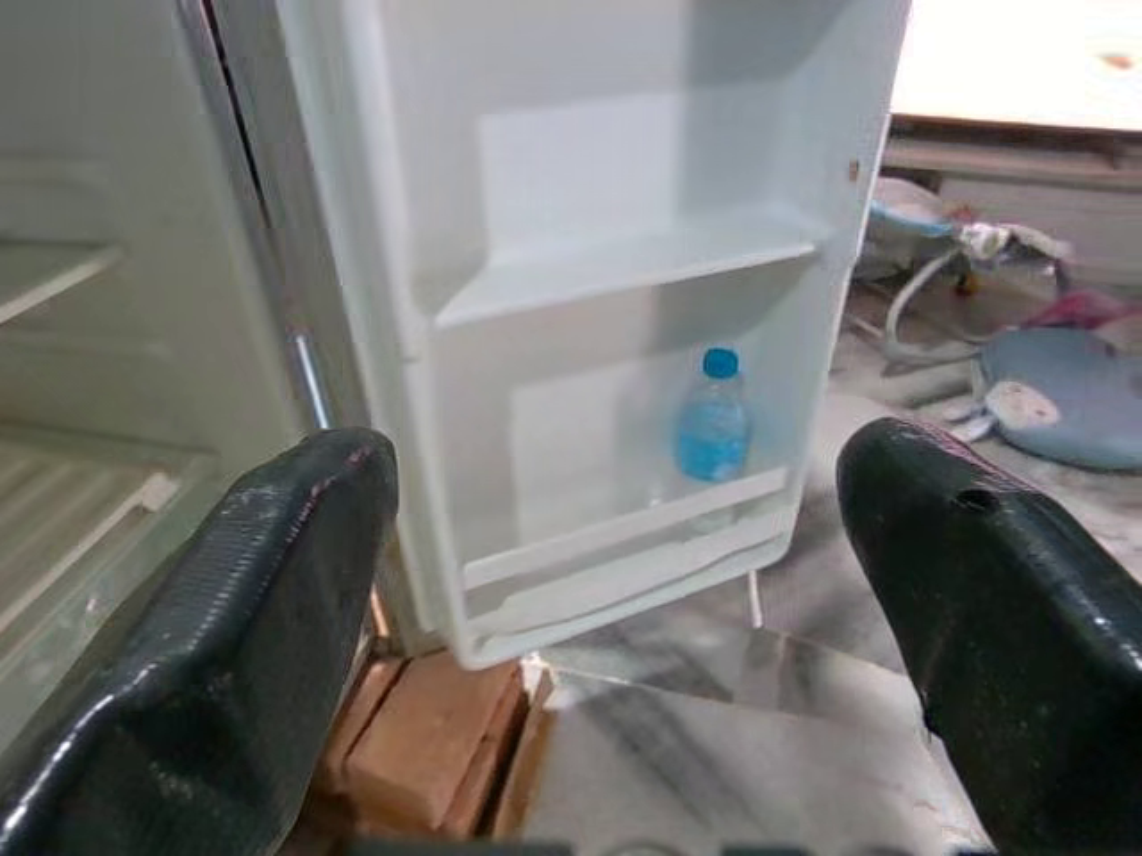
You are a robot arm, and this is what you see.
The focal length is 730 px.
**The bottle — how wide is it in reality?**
2.6 in.

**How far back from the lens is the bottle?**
26.2 in.

